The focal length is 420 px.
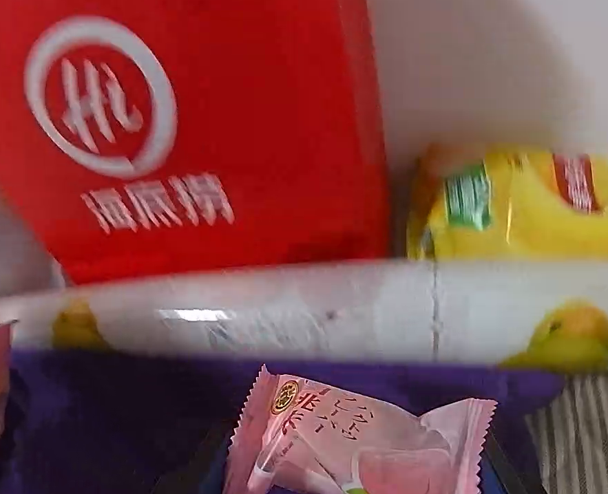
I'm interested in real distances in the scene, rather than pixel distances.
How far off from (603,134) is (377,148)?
17.8cm

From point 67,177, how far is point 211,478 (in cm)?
18.7

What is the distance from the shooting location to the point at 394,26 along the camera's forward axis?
0.797ft

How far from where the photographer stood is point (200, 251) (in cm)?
22.5

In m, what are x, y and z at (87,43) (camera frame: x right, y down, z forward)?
(-0.093, -0.090, 0.150)

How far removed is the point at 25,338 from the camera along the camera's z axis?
217 mm

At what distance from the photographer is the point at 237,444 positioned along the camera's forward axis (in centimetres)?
10.0

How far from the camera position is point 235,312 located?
18.0cm

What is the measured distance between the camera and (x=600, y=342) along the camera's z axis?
139 millimetres

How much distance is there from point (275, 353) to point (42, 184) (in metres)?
0.169

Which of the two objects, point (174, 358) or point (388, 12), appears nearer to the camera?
point (174, 358)

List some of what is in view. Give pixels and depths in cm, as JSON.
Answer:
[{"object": "yellow snack pack", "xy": [535, 208], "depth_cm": 20.9}]

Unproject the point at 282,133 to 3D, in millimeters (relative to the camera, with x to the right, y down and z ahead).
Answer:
(-9, -48, 172)

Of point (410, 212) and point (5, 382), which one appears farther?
point (410, 212)

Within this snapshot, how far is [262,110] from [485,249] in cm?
13.0

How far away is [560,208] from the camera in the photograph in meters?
0.206

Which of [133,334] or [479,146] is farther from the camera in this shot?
[479,146]

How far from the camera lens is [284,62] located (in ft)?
0.495
